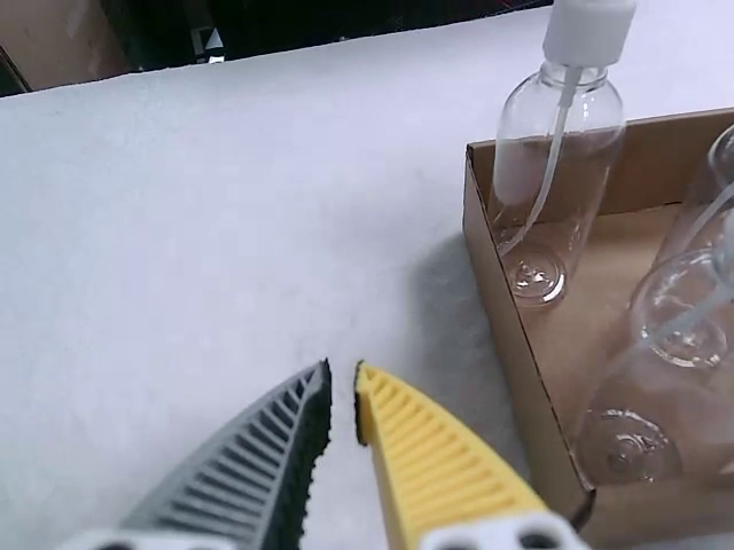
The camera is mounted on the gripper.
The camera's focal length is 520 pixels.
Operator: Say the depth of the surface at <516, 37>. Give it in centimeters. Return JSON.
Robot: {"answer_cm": 36.3}
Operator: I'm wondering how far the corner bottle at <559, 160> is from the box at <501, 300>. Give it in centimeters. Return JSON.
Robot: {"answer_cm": 5.2}
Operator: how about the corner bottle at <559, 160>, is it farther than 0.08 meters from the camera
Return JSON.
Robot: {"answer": true}
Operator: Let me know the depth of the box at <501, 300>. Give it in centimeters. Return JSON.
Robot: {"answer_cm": 18.9}
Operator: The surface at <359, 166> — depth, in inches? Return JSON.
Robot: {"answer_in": 11.8}
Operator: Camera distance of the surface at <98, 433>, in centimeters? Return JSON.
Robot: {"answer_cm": 21.6}
